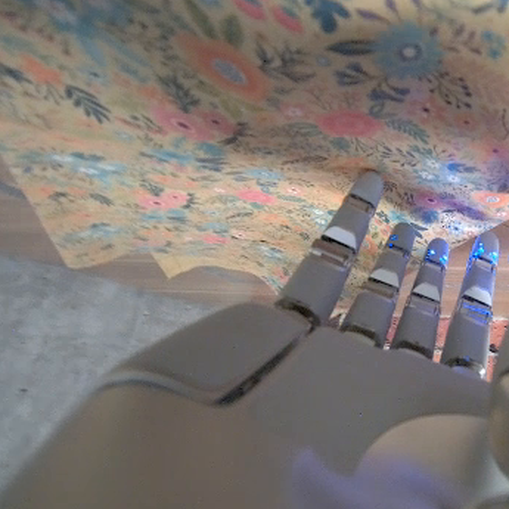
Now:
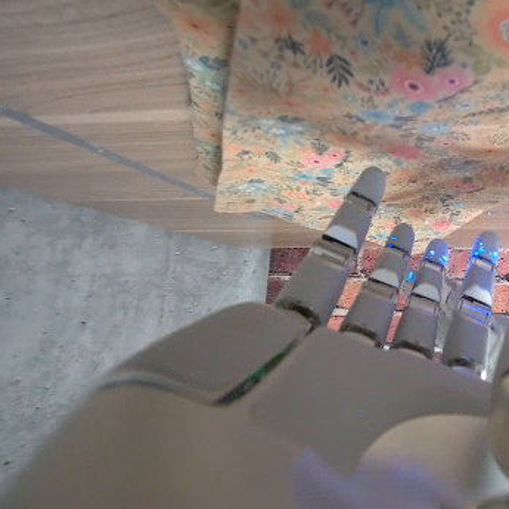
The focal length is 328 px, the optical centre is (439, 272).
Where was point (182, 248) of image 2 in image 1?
[153, 308]
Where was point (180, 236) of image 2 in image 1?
[153, 295]
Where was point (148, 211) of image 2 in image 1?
[120, 271]
